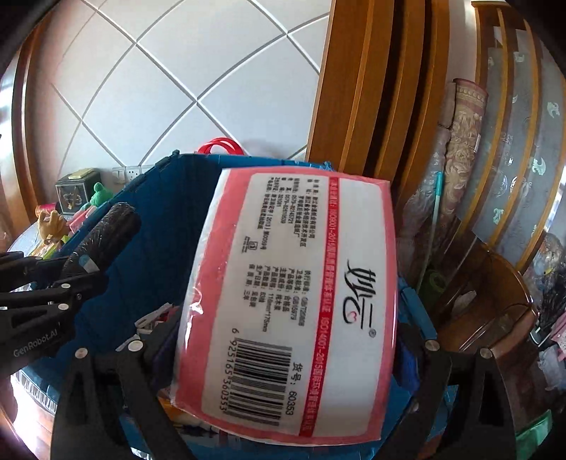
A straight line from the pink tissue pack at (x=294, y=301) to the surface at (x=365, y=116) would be 73.9 centimetres long.
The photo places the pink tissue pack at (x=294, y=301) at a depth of 7.5 centimetres.
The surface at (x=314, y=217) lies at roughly 8.8 centimetres from the camera.
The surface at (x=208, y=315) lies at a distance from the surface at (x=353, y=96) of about 78.6 centimetres.
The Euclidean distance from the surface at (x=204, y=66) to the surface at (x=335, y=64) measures 46.3 centimetres.
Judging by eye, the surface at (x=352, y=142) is 66.3 centimetres from the camera.
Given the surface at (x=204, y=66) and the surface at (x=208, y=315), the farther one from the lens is the surface at (x=204, y=66).
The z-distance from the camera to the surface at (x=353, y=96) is 59.9 centimetres.
